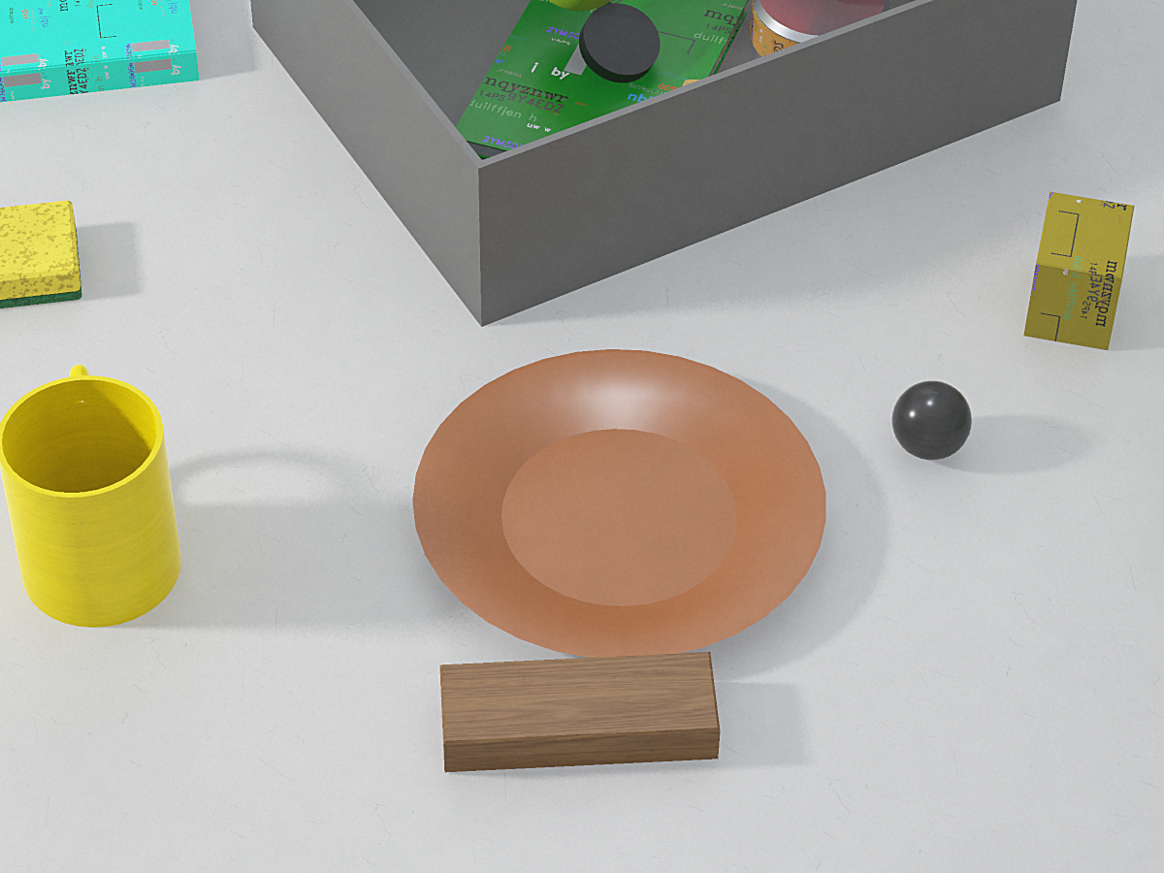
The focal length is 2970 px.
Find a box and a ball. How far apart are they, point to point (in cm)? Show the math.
Box: at (1079, 271), depth ≈ 162.8 cm
Ball: at (931, 420), depth ≈ 157.9 cm
Difference across the image ≈ 11.9 cm
Depth difference = 162.8 - 157.9 = 4.9 cm
Distance = √(difference across the image² + depth difference²) = √(11.9² + 4.9²) = 12.9 cm
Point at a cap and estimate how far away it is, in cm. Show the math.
Pixel: (619, 43)
Edge pixels: (586, 20), (652, 65)
Span in pixels = √((652 - 586)² + (65 - 20)²) = 80 px
Physical span ≈ 4.8 cm
Depth = focal length × physical span / span in pixels = 2970 × 4.8 / 80 = 178.2 cm
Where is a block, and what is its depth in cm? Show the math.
Pixel: (579, 712)
Edge pixels: (443, 718), (716, 705)
Span in pixels = √((716 - 443)² + (718 - 705)²) = 273 px
Physical span ≈ 13.4 cm
Depth = focal length × physical span / span in pixels = 2970 × 13.4 / 273 = 145.8 cm
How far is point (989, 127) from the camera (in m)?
1.793
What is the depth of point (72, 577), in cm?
149.6
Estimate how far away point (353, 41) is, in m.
1.691
